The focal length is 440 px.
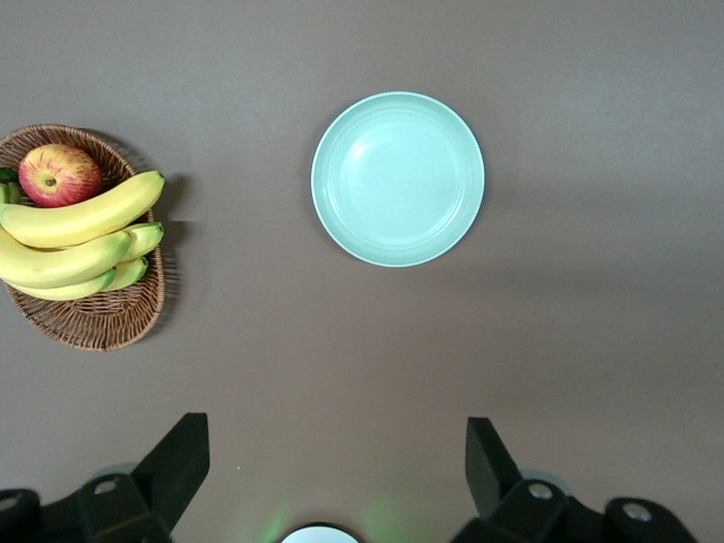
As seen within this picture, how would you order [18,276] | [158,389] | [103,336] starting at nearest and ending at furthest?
[18,276]
[103,336]
[158,389]

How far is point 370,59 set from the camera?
0.491 m

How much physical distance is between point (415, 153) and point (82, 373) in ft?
1.808

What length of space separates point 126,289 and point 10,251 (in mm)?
133

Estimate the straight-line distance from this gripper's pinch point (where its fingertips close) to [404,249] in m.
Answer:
0.393

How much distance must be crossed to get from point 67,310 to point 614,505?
2.160 feet

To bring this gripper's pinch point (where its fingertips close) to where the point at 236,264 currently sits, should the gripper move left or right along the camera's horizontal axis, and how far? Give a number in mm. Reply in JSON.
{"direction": "left", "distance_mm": 155}

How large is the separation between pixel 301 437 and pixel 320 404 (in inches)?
2.49

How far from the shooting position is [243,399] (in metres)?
0.623

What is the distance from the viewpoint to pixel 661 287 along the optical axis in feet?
1.835

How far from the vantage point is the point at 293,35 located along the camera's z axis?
48.6cm

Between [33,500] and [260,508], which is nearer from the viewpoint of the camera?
[33,500]

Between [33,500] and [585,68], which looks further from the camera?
[585,68]

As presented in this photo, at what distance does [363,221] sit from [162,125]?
0.868ft

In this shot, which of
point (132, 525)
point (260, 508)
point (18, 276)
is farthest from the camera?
point (260, 508)

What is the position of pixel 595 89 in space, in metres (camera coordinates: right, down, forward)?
(0.261, -0.212, 0.494)

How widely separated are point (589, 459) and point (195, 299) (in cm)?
60.5

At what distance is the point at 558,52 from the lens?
19.05 inches

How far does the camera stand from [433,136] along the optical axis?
50.8 cm

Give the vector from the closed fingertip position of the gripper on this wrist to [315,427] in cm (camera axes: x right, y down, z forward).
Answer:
(-6.3, 15.5, 46.8)

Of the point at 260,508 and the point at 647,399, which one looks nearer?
the point at 647,399

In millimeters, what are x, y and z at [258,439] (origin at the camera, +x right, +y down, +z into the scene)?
(-157, 239, 642)

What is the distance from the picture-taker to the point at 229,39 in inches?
19.21

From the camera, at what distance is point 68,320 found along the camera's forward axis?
1.889ft

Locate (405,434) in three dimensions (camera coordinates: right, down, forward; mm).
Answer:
(58, 229, 632)

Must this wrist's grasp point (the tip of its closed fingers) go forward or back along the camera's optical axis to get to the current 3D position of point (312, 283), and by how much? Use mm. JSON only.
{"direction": "forward", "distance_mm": 405}

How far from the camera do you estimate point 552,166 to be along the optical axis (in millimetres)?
520
